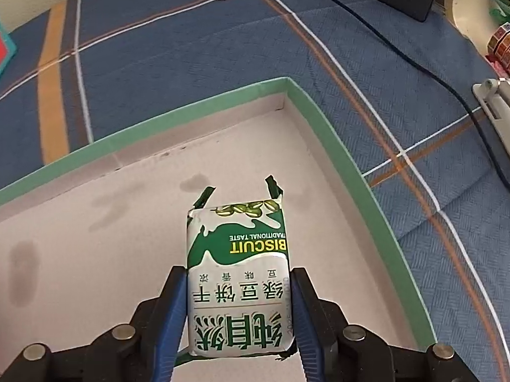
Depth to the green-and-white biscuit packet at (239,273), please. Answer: The depth of the green-and-white biscuit packet at (239,273) is 4.2 in.
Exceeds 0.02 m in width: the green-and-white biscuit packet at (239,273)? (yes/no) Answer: Yes.
